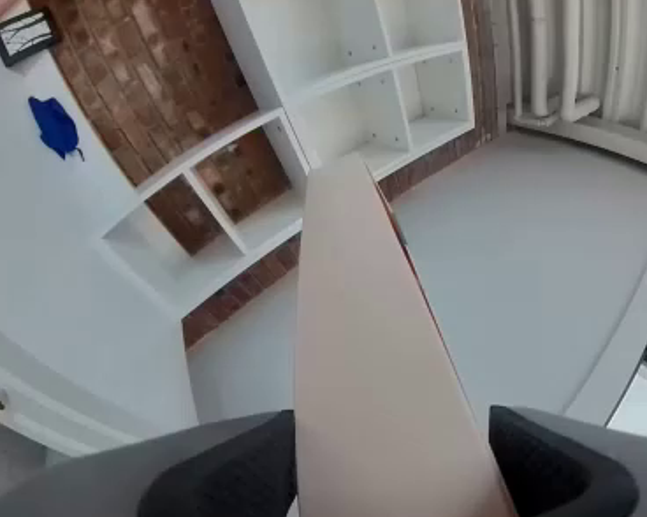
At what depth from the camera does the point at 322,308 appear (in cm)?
11.2

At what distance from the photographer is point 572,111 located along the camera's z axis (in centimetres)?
86.5

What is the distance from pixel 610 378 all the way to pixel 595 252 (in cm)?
49.1

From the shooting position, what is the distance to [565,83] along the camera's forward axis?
806 millimetres

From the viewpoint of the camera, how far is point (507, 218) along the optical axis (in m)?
0.90

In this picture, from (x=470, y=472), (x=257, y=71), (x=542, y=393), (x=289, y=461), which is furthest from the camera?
(x=257, y=71)

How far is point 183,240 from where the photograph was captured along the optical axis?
3.039ft

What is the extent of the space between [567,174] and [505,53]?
2.584 feet

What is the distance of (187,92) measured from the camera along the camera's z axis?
73.7cm

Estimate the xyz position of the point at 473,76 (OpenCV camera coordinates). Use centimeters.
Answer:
(72.4, -100.2, 112.2)

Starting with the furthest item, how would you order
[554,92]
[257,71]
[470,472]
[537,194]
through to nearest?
[554,92]
[537,194]
[257,71]
[470,472]

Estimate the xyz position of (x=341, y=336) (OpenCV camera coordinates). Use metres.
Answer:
(0.006, 0.030, 0.100)

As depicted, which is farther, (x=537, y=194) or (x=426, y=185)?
(x=426, y=185)

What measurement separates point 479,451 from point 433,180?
4.591 feet

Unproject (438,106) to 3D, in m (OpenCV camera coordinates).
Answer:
(0.423, -0.624, 0.924)

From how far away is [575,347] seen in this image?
0.48 m

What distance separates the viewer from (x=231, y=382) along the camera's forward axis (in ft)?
2.96

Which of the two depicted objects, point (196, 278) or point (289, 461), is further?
point (196, 278)

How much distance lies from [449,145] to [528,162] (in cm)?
44.8

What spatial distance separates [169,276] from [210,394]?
1.471ft

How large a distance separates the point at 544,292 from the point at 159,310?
1.07m

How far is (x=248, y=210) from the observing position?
39.02 inches

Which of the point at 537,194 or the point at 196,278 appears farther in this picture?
the point at 537,194
